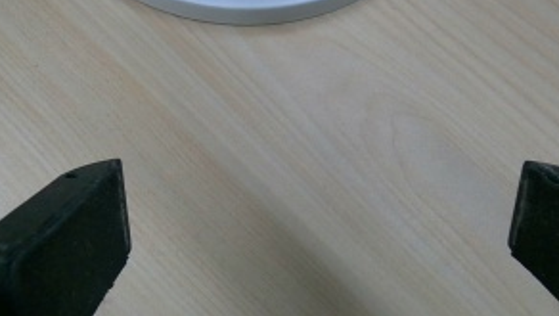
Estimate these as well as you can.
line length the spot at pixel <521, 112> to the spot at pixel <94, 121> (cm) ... 19
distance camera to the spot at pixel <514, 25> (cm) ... 19
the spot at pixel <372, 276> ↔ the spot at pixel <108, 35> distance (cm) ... 15
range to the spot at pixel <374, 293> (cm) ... 16
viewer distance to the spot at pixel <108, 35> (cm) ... 18
